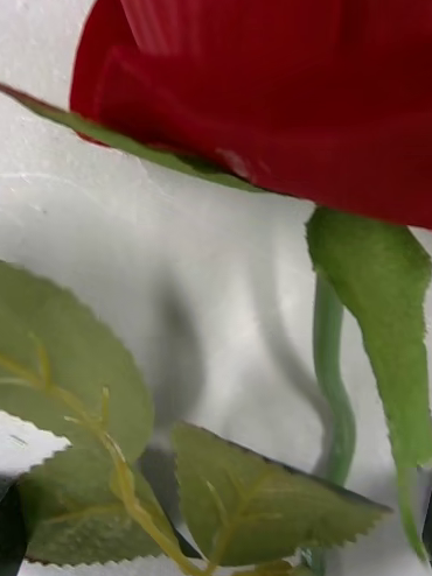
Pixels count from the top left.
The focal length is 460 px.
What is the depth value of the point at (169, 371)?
Around 0.096 m.
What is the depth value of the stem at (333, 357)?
Around 0.096 m.
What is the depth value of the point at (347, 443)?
Around 0.101 m.
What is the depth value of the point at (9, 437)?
Around 0.099 m.
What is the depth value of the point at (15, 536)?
Around 0.100 m.
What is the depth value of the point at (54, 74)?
Around 0.080 m.
